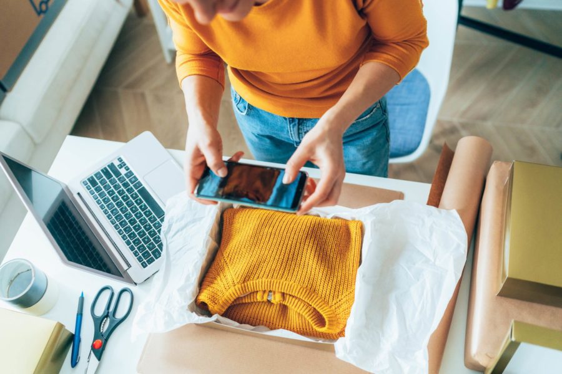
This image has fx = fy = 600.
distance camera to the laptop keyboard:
1.267 m
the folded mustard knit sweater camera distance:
1.038 m
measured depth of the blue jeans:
1.261 m
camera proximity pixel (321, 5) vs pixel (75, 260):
pixel (321, 5)
